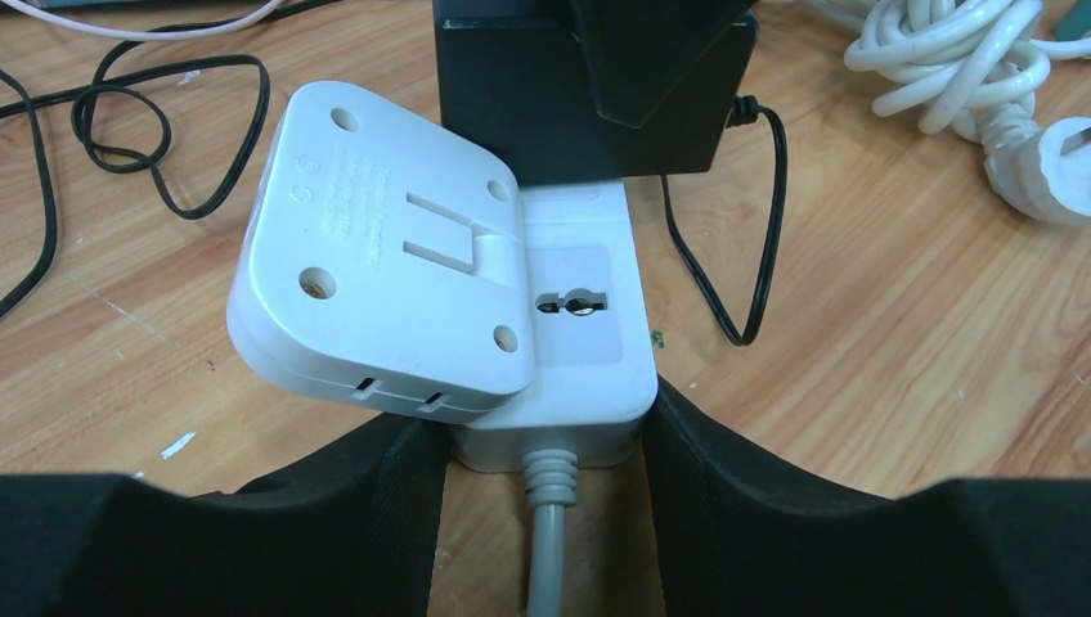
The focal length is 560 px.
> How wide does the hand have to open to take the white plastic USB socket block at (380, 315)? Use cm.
5.3 cm or so.
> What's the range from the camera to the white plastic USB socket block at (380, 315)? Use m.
0.092 m, roughly.
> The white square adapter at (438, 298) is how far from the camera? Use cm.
10.2 cm.
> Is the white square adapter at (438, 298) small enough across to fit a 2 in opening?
No.
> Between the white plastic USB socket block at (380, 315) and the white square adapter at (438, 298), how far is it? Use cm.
Around 1.3 cm.
